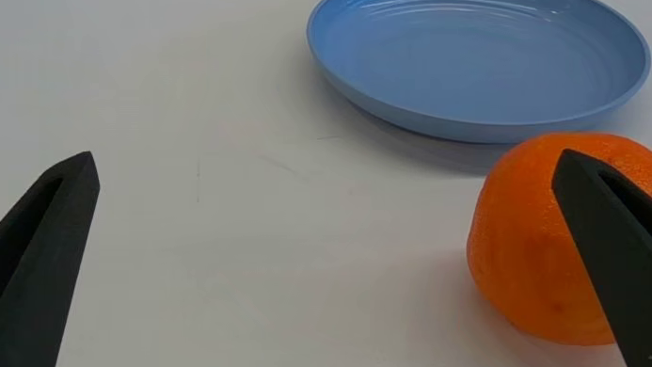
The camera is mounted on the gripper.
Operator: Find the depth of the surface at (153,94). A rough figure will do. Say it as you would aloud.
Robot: fifteen inches
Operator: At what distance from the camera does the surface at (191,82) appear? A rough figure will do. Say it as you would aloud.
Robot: fifteen inches
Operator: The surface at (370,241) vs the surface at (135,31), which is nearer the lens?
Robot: the surface at (370,241)
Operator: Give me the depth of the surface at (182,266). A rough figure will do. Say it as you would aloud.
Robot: eleven inches
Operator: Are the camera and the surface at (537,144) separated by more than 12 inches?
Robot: no
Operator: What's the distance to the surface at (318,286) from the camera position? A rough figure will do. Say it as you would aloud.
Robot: ten inches
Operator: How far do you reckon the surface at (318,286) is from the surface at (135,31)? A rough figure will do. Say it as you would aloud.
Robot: eleven inches
